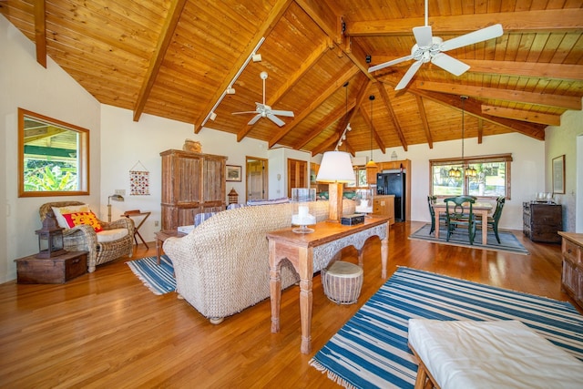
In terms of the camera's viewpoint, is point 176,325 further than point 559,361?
Yes

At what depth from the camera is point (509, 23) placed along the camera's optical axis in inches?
103

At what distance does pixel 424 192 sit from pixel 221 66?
7.41 meters

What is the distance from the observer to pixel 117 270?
317cm

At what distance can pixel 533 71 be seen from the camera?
126 inches

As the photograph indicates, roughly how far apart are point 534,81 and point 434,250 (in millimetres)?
3384

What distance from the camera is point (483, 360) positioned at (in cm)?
91

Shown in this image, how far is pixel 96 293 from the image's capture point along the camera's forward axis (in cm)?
244

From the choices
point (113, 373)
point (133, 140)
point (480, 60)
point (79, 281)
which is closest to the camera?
point (113, 373)

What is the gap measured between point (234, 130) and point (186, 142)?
5.80 feet

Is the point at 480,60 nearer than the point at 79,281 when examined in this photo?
No

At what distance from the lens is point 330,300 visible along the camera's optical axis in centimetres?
230

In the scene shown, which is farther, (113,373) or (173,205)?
(173,205)

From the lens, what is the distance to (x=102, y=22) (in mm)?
3080

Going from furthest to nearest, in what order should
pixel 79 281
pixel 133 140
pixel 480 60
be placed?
pixel 133 140, pixel 480 60, pixel 79 281

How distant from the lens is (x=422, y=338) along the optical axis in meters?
1.08

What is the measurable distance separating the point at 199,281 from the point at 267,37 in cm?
407

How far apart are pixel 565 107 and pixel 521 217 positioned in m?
3.72

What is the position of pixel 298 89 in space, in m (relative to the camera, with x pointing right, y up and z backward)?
(0.17, 2.58, -5.39)

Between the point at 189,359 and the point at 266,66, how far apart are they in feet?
15.6

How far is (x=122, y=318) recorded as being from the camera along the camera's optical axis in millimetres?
1995

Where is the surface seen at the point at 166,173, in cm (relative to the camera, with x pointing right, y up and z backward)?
(-270, 45, -472)

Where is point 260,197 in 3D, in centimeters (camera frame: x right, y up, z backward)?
(-109, -9, -760)
